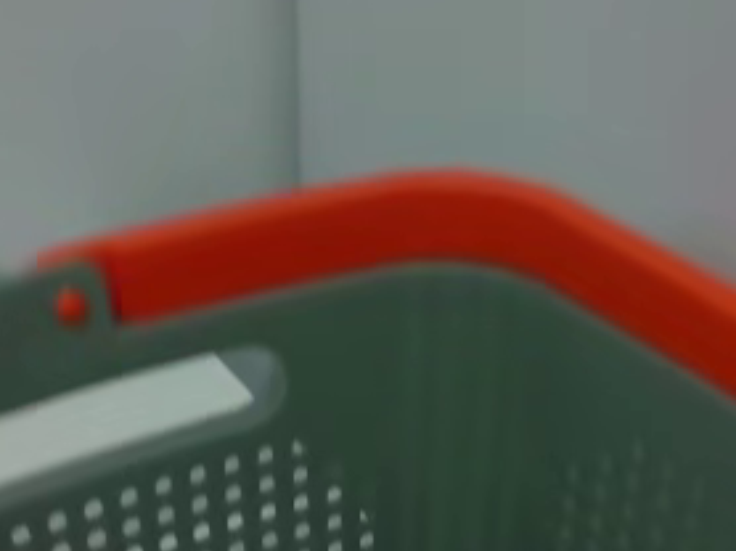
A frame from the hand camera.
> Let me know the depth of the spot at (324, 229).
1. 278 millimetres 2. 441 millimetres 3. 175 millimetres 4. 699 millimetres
2
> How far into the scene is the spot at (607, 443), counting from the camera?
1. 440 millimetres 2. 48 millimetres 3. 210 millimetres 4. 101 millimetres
1
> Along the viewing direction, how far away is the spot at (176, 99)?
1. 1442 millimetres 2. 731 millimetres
2
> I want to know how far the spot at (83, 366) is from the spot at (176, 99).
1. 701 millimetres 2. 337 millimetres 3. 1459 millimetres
2
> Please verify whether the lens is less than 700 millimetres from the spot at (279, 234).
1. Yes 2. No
1
